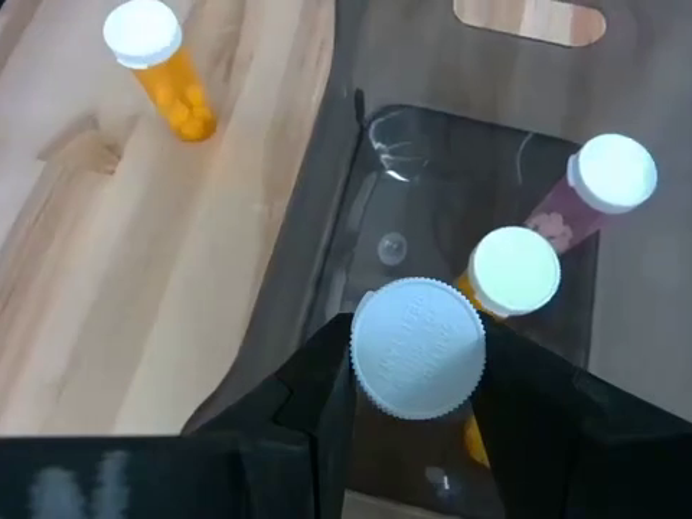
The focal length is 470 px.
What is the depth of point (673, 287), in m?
0.210
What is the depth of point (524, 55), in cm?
19.7
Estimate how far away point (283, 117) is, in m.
0.233
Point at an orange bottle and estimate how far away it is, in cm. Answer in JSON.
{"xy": [142, 30], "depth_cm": 17.3}
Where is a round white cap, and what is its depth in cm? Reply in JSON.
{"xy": [513, 268], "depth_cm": 13.9}
